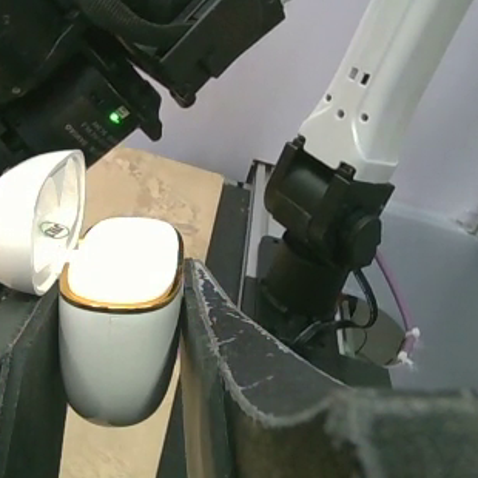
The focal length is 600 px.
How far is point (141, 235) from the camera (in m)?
0.127
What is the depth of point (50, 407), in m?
0.098
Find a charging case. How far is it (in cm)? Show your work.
Position in the image: (116, 276)
Edges: (27, 161), (167, 388)
Size in pixels = sqrt((167 - 27)^2 + (388 - 161)^2) = 267 px
Actual size ≈ 5.2 cm
Distance from the camera = focal length * actual size / size in pixels = 600 * 5.2 / 267 = 11.7 cm
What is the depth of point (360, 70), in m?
0.417
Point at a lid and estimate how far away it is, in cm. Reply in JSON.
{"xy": [31, 212], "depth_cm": 10.8}
